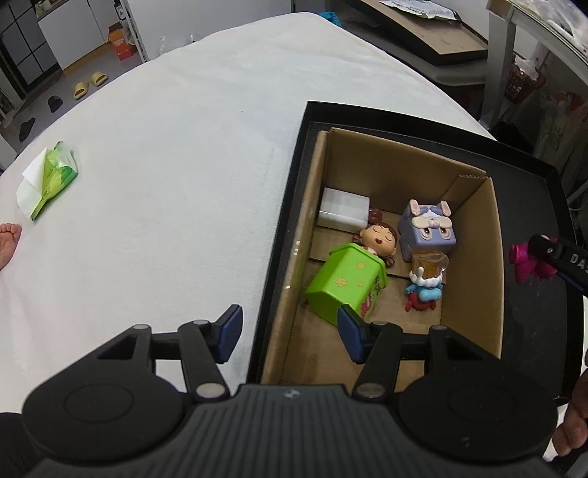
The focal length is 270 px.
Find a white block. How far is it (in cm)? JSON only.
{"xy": [344, 211], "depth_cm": 24.9}
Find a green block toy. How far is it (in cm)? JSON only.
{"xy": [352, 278], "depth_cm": 19.9}
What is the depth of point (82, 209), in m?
0.31
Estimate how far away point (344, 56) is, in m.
0.42
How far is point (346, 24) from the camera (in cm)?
55.3
